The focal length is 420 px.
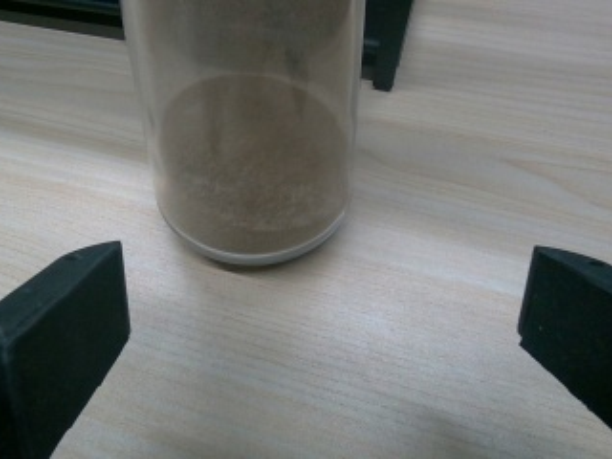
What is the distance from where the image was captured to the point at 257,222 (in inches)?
6.50

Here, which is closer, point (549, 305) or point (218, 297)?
point (549, 305)

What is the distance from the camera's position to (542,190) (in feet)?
0.724

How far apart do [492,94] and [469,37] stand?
0.074 meters

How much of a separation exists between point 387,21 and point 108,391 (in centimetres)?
24.5

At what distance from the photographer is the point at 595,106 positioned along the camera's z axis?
267 millimetres

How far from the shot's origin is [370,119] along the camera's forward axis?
0.832 feet

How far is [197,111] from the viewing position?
0.137 meters

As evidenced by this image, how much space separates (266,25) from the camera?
118 millimetres

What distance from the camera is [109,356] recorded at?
0.083 m

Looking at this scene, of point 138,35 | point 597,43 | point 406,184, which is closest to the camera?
point 138,35

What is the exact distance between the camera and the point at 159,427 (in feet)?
0.467

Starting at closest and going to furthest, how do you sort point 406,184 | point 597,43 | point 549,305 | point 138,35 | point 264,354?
point 549,305 < point 138,35 < point 264,354 < point 406,184 < point 597,43

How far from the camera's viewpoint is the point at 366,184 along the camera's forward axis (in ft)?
0.721

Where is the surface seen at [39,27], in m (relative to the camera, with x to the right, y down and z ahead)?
(-0.210, -0.159, 0.314)

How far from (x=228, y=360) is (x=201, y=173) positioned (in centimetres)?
7.2

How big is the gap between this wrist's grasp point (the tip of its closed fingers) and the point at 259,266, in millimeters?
77

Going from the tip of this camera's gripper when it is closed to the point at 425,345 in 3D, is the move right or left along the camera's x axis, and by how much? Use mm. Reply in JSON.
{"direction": "right", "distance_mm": 44}

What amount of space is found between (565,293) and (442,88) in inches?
8.65

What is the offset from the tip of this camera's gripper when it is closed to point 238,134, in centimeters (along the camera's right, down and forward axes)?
(-2.6, -3.9, 2.8)

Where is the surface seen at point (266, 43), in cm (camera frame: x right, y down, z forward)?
(-1.2, -5.5, 12.2)

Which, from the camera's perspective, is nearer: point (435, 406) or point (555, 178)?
point (435, 406)

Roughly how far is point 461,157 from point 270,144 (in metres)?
0.135

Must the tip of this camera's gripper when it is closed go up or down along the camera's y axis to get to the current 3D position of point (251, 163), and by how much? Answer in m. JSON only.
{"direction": "up", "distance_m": 0.030}

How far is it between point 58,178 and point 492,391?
0.226 meters

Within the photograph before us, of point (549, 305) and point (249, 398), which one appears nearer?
point (549, 305)

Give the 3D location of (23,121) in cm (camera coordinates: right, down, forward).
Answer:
(-17.2, -6.6, 24.3)
